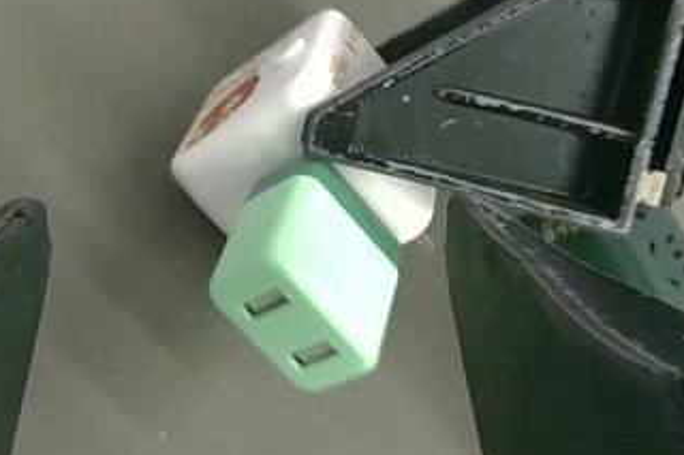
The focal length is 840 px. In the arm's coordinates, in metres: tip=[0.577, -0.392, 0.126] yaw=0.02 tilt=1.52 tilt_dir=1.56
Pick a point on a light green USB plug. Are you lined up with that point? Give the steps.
Light green USB plug: pixel (304, 278)
Spot straight below the gripper: (45, 373)
Gap right in the picture ≈ 0.035 m
Gap up in the picture ≈ 0.009 m
Picture right, in the arm's axes = (cos(yaw), sin(yaw)) = (cos(0.02), sin(0.02)) = (1.000, 0.020)
Picture up, in the arm's axes = (-sin(yaw), cos(yaw)) = (-0.020, 1.000)
Move = gap right × picture right + gap up × picture up = 0.035 × (1.000, 0.020) + 0.009 × (-0.020, 1.000) = (0.035, 0.010) m
New position = tip + move = (0.577, -0.392) + (0.035, 0.010) = (0.612, -0.382) m
Length of the move = √(0.035² + 0.010²) = 0.036 m
Lined up (within 0.02 m)? 0.036 ≥ 0.02, so no
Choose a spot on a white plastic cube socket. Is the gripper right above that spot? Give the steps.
White plastic cube socket: pixel (242, 137)
Spot straight below the gripper: (45, 373)
Gap right in the picture ≈ 0.028 m
Gap up in the picture ≈ 0.055 m
Picture right, in the arm's axes = (cos(yaw), sin(yaw)) = (cos(0.02), sin(0.02)) = (1.000, 0.020)
Picture up, in the arm's axes = (-sin(yaw), cos(yaw)) = (-0.020, 1.000)
Move = gap right × picture right + gap up × picture up = 0.028 × (1.000, 0.020) + 0.055 × (-0.020, 1.000) = (0.027, 0.056) m
New position = tip + move = (0.577, -0.392) + (0.027, 0.056) = (0.604, -0.336) m
Length of the move = √(0.027² + 0.056²) = 0.062 m
Lined up (within 0.02 m)? 0.062 ≥ 0.02, so no
